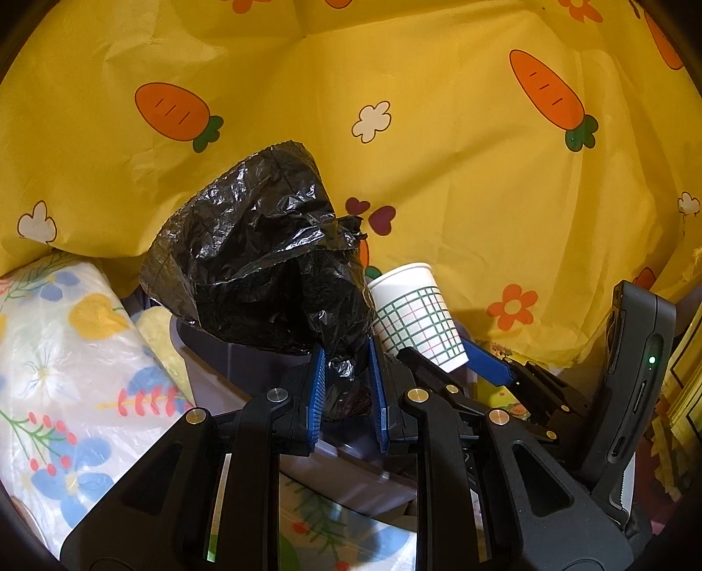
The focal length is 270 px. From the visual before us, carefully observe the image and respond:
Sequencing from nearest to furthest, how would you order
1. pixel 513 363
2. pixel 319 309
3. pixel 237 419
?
pixel 237 419, pixel 319 309, pixel 513 363

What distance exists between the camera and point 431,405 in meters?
0.069

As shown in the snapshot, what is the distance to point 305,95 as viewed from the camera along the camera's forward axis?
1.171 feet

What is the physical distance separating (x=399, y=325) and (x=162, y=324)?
310 mm

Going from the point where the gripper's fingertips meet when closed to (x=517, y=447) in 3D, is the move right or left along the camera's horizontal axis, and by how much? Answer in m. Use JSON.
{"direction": "right", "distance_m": 0.045}

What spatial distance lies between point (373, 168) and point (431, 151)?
8.6cm

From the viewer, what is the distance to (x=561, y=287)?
305 millimetres

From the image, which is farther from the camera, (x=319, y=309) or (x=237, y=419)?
(x=319, y=309)

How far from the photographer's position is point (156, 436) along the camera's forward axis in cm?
14.3

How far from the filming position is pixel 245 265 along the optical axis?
8.4cm

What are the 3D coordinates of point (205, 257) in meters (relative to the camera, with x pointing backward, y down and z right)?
(-0.078, -0.007, -0.046)

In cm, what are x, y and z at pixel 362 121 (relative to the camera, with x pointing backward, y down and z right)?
(-33.9, -23.1, 2.2)

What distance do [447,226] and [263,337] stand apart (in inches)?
13.32

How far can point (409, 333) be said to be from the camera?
0.543 feet

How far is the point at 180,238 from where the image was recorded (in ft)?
0.256

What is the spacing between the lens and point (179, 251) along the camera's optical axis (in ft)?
0.253

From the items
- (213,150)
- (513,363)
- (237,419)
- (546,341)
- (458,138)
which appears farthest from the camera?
(213,150)

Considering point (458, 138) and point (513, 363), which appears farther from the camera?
point (458, 138)

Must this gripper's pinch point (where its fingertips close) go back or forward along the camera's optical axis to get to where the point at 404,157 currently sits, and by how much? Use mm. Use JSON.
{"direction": "forward", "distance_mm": 204}

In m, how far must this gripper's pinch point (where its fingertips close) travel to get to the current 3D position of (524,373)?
0.127

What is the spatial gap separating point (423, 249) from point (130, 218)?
0.458 m

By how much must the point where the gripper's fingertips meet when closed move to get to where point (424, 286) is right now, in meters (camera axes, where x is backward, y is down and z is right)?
(-0.046, -0.030, 0.053)

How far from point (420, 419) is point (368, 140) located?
362mm

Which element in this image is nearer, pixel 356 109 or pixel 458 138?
pixel 458 138

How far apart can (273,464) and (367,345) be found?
6.8cm

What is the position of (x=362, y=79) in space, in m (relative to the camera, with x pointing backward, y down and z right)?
(-0.319, -0.301, 0.023)

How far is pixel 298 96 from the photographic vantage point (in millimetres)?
361
